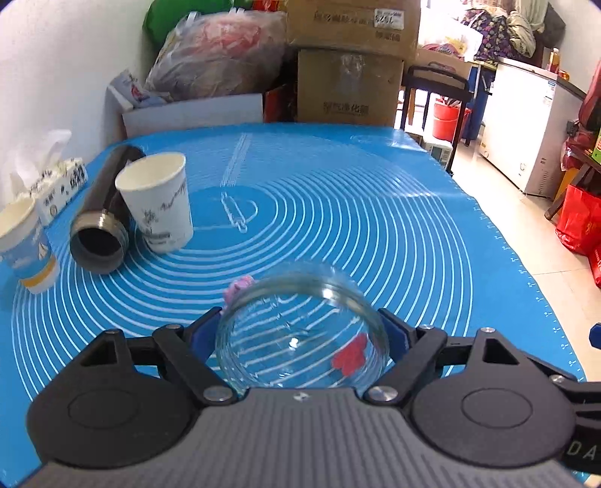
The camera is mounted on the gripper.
Where in the image do you see a white paper cup, and how far from the camera (in meters)? Answer in JSON. Answer: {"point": [156, 207], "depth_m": 0.22}
From the camera, how far is pixel x=459, y=179? Measure in meters. No need to be exact. Answer in JSON. Answer: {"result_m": 1.49}
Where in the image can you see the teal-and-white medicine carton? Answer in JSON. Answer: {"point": null}
is the camera less than 0.4 m away from the blue mat at x=375, y=225
Answer in JSON. Answer: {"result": true}
In the actual world, pixel x=363, y=131 is how far from pixel x=148, y=85? Measure in meters. No need to be exact. Answer in JSON. Answer: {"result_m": 0.56}
